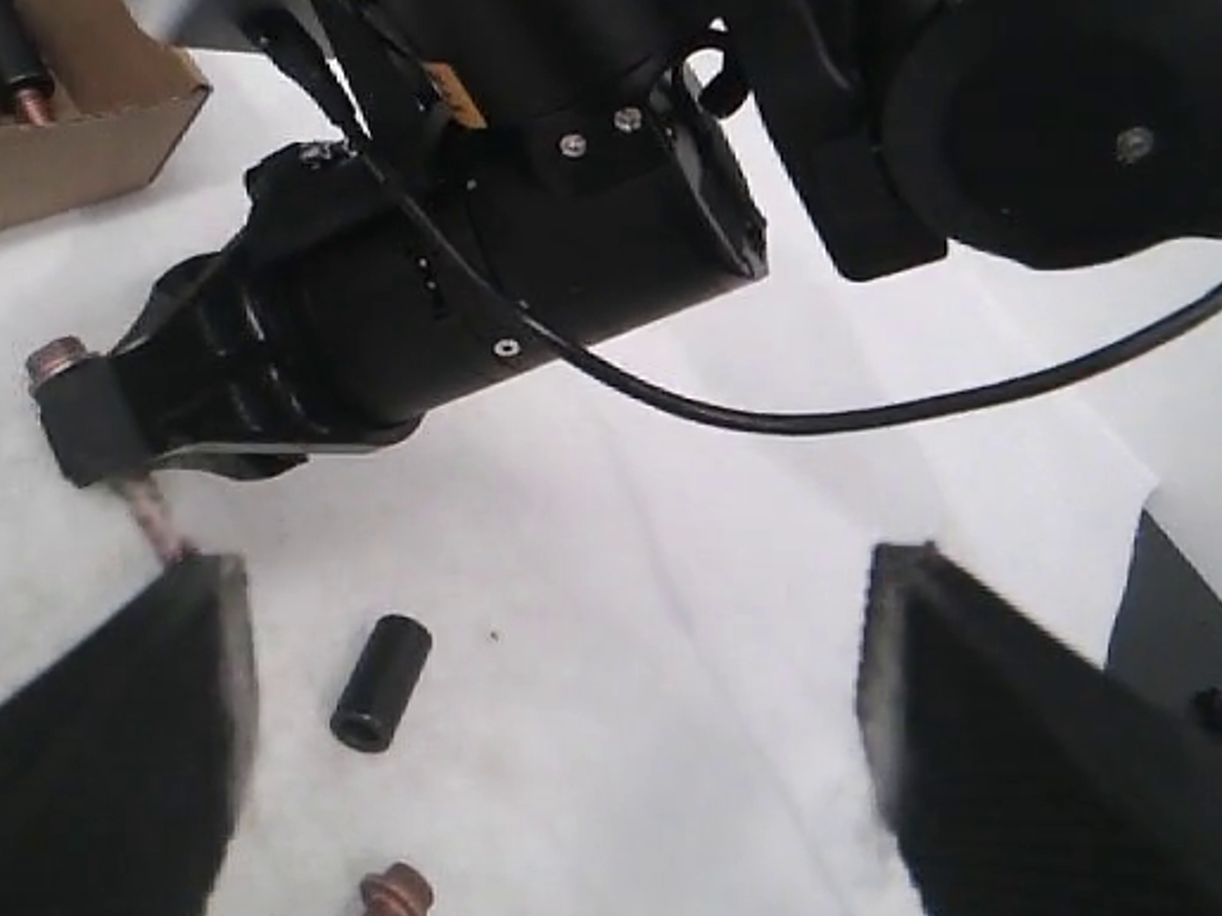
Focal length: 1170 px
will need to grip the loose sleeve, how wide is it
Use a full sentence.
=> The width of the loose sleeve is 0.017 m.
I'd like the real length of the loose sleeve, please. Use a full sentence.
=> End to end, the loose sleeve spans about 0.036 m.
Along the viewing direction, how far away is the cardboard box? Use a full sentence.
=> Relative to the camera, the cardboard box sits at a depth of 0.304 m.
